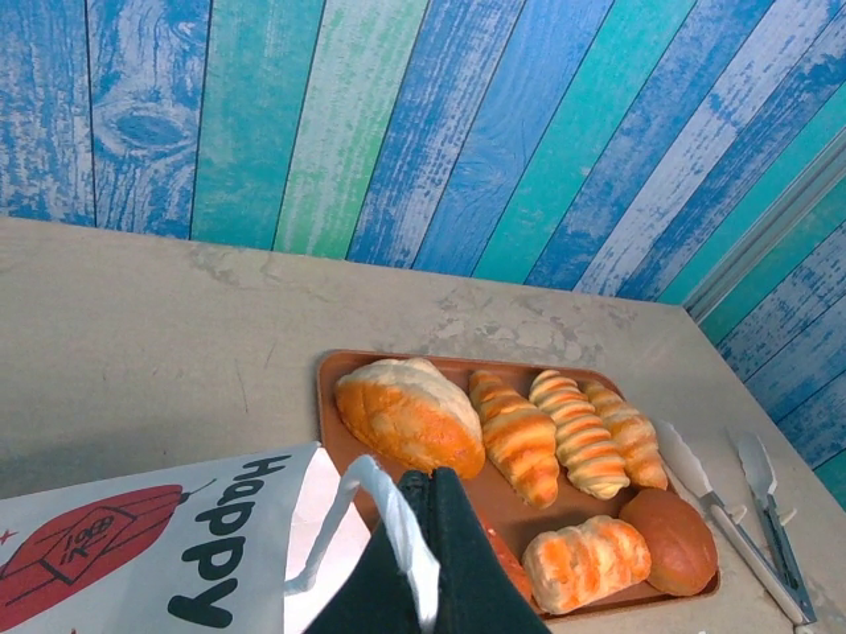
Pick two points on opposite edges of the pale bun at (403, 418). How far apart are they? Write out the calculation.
True size ≈ 12.3 cm
Edge pixels: (341, 418), (477, 418)
Apparent size = 477 - 341 = 136 px
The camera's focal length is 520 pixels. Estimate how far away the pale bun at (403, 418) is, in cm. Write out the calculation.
Distance = focal length * true size / apparent size = 520 * 12.3 / 136 = 47.0 cm
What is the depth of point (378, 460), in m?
0.458
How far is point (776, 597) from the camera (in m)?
0.513
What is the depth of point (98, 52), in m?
0.453
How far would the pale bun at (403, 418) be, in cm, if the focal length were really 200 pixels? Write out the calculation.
Distance = focal length * true size / apparent size = 200 * 12.3 / 136 = 18.1 cm
